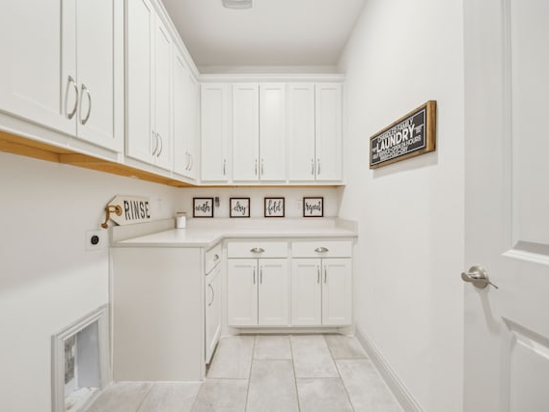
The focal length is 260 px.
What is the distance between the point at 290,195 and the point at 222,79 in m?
1.38

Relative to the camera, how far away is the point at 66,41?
2.95 ft

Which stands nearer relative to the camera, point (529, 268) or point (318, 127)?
point (529, 268)

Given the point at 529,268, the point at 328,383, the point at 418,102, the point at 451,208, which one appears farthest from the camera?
the point at 328,383

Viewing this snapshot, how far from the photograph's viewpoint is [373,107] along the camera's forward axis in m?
1.88

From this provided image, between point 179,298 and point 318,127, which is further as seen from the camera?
point 318,127

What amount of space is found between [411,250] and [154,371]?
1.74m

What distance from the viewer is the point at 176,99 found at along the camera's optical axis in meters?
1.97

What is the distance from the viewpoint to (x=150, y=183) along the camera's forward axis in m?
2.23

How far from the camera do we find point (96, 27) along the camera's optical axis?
107 centimetres

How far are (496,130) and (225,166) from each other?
220 centimetres

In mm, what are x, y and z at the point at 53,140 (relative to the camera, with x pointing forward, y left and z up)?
(858, 730, 217)

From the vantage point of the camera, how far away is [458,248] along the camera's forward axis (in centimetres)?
103

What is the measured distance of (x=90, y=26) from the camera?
1.03m

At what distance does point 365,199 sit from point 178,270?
4.86ft

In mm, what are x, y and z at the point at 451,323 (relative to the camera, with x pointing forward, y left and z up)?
(1073, -733, -488)

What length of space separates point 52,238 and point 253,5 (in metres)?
2.09

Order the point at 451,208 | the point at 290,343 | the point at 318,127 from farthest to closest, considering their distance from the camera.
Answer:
the point at 318,127 → the point at 290,343 → the point at 451,208

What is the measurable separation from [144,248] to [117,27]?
1.21 m

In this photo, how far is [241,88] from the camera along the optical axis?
258 cm

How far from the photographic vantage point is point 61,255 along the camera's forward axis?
1289mm

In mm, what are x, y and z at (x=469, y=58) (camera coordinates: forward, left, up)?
(801, -604, 457)

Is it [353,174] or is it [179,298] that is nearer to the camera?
[179,298]
